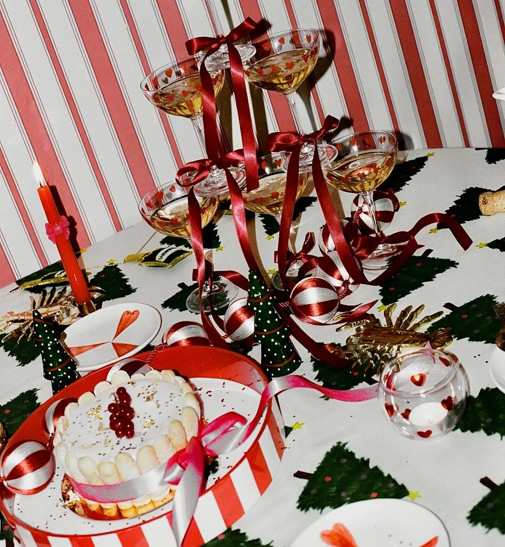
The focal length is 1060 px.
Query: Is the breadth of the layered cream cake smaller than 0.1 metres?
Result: no
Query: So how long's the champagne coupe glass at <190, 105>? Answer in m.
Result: 0.18
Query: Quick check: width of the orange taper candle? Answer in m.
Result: 0.02
